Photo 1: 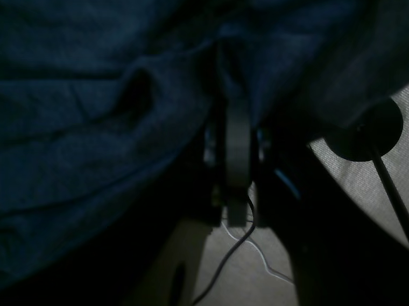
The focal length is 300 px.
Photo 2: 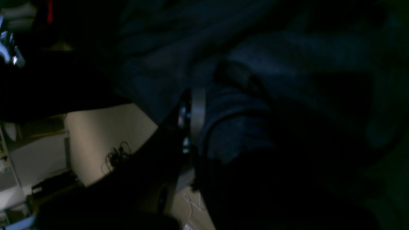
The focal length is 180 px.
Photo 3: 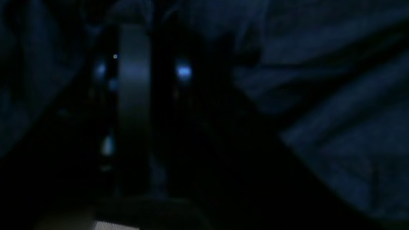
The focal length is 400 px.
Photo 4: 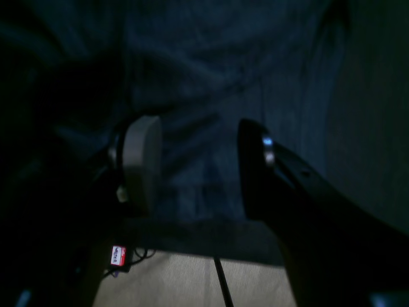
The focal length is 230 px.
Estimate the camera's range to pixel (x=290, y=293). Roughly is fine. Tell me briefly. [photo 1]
It's roughly 1131 mm from the lens.
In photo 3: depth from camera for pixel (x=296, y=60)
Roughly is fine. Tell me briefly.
That's 155 mm.
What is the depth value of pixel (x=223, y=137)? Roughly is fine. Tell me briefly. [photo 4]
Approximately 186 mm.
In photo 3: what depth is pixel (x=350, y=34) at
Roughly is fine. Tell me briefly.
I'd estimate 150 mm.
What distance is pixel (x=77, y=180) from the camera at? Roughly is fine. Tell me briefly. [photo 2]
Roughly 3475 mm from the viewpoint.
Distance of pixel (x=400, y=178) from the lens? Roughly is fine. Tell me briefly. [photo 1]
It's roughly 810 mm from the lens.
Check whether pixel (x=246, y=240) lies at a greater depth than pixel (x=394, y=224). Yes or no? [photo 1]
Yes.
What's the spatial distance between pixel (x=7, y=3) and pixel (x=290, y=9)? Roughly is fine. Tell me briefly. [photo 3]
Around 104 mm.
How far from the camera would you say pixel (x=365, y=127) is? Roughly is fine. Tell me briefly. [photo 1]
About 757 mm.
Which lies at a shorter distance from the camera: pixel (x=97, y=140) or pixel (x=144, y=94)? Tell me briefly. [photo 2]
Pretty sure it's pixel (x=144, y=94).
